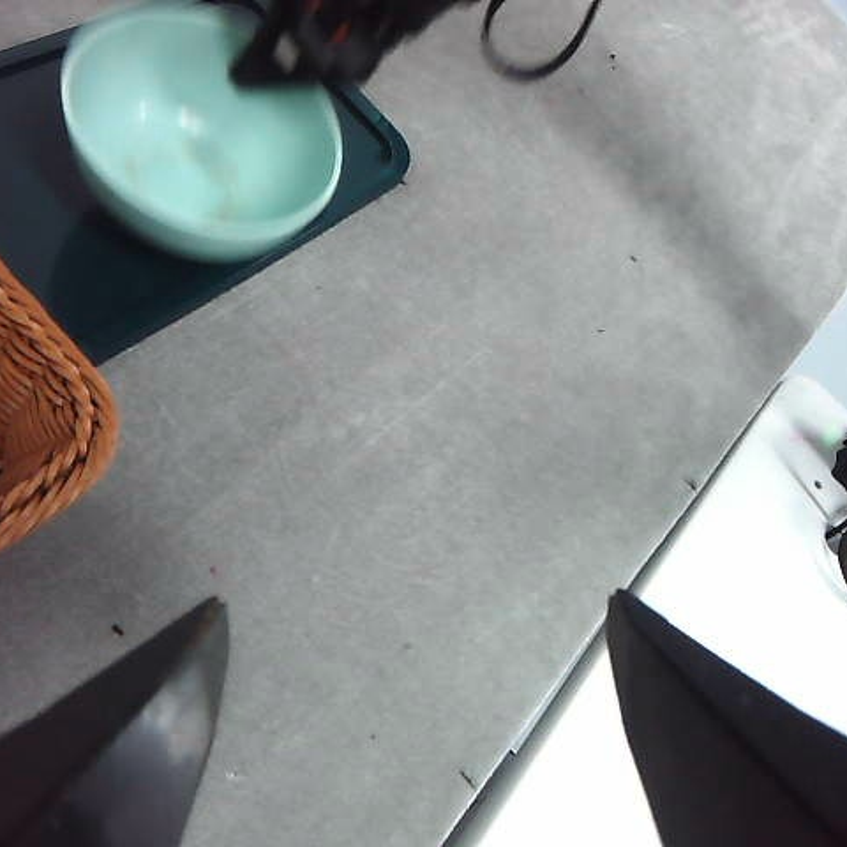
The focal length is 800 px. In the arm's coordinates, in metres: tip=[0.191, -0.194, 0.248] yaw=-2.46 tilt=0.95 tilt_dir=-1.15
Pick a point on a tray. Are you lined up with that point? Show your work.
Tray: at (126, 265)
Going straight down, the gripper lands at: (225, 795)
Offset right in the image ~ -0.078 m
Offset up in the image ~ 0.226 m
Image right, in the arm's axes = (cos(yaw), sin(yaw)) = (cos(-2.46), sin(-2.46)) = (-0.777, -0.630)
Image up, in the arm's axes = (-sin(yaw), cos(yaw)) = (0.630, -0.777)
Move = offset right * image right + offset up * image up = -0.078 * (-0.777, -0.630) + 0.226 * (0.630, -0.777) = (0.203, -0.126) m
Target = tip + move = (0.191, -0.194) + (0.203, -0.126) = (0.394, -0.320) m
Length of the move = sqrt(0.203**2 + (-0.126)**2) = 0.239 m
Lined up (within 0.02 m)? 0.239 >= 0.02, so no
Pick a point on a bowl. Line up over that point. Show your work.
Bowl: at (202, 131)
Going straight down, the gripper lands at: (225, 795)
Offset right in the image ~ -0.056 m
Offset up in the image ~ 0.304 m
Image right, in the arm's axes = (cos(yaw), sin(yaw)) = (cos(-2.46), sin(-2.46)) = (-0.777, -0.630)
Image up, in the arm's axes = (-sin(yaw), cos(yaw)) = (0.630, -0.777)
Move = offset right * image right + offset up * image up = -0.056 * (-0.777, -0.630) + 0.304 * (0.630, -0.777) = (0.235, -0.201) m
Target = tip + move = (0.191, -0.194) + (0.235, -0.201) = (0.426, -0.395) m
Length of the move = sqrt(0.235**2 + (-0.201)**2) = 0.309 m
Lined up to begin with (within 0.02 m)? 0.309 >= 0.02, so no
